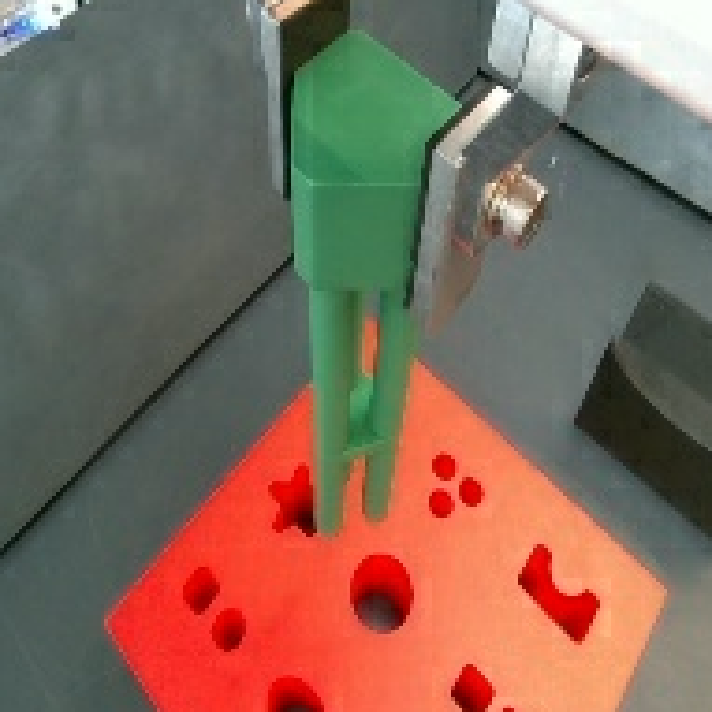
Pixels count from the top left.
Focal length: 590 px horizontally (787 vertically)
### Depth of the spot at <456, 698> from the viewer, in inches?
roughly 13.5 inches

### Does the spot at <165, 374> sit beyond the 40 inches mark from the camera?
no

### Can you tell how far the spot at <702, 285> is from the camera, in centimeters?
roughly 51.3 centimeters

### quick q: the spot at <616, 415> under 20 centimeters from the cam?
no

